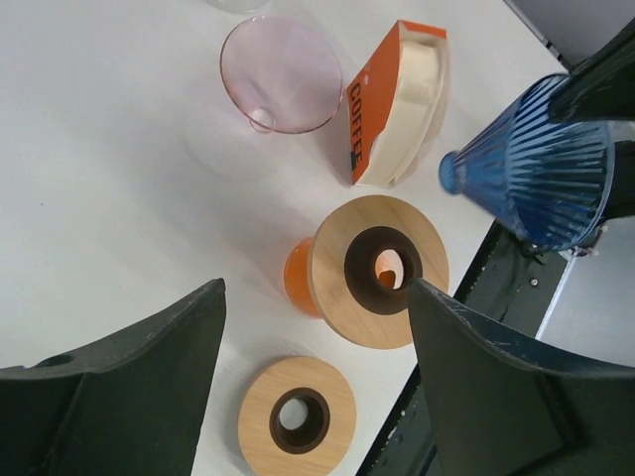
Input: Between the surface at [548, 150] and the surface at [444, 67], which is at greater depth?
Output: the surface at [444, 67]
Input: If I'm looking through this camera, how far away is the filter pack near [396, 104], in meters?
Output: 0.378 m
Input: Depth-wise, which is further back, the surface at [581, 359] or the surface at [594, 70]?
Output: the surface at [594, 70]
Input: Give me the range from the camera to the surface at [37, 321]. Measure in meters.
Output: 0.334 m
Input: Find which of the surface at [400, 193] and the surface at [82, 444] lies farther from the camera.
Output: the surface at [400, 193]
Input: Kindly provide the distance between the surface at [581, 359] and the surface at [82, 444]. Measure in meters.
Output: 0.092 m
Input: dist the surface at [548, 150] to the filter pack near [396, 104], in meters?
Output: 0.177 m
